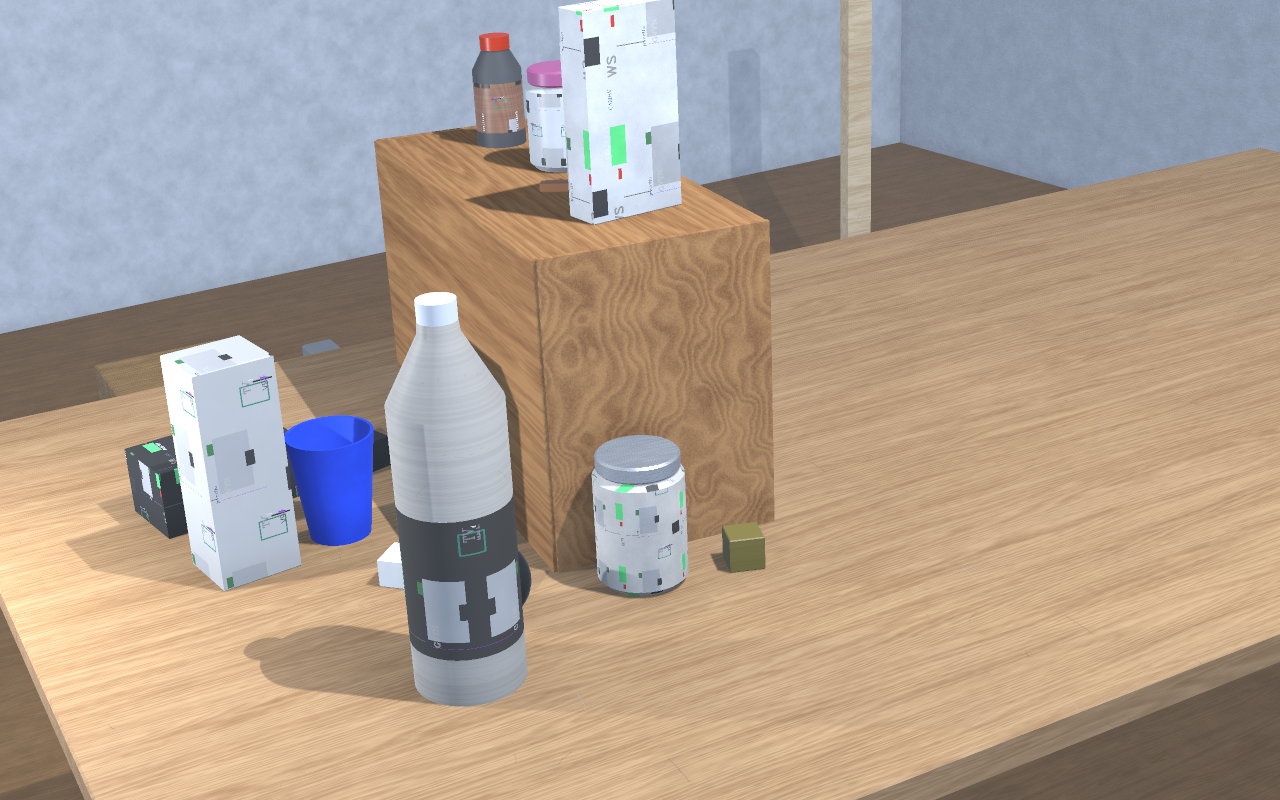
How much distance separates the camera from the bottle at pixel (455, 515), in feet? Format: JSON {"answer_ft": 4.1}
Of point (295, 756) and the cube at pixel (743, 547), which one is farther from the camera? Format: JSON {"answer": "cube at pixel (743, 547)"}
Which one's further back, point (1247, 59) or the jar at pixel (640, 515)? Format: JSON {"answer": "point (1247, 59)"}
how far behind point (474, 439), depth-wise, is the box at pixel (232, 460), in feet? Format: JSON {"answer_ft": 0.8}
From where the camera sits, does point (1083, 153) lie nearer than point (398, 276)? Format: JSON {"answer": false}
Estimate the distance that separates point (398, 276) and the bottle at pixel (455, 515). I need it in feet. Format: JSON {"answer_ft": 2.0}
